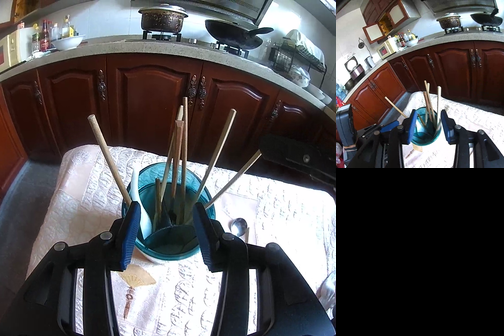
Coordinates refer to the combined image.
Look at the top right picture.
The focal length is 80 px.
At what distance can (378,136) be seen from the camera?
61mm

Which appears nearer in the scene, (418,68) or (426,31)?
(418,68)

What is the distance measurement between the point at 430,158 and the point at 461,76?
68.5 cm

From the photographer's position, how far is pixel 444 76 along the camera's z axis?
0.800 m

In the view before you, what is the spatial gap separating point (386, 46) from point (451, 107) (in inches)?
55.65

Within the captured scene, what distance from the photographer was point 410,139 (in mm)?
69

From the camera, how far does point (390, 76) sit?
1277 mm

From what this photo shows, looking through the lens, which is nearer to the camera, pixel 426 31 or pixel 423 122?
pixel 423 122

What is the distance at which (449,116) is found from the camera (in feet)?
1.005

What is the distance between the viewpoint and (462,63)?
1.939 feet

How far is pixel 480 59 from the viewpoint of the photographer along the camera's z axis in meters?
0.457

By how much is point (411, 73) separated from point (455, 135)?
3.444 feet

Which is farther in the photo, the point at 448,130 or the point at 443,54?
the point at 443,54

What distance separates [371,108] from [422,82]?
2.921ft

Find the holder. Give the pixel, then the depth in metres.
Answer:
(426, 133), 0.231 metres

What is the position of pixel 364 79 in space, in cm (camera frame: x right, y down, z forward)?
(-79.7, -8.4, 93.2)

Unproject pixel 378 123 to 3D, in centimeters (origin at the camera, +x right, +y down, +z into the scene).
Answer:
(-73.2, 65.2, 113.1)

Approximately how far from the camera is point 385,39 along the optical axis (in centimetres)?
146.8
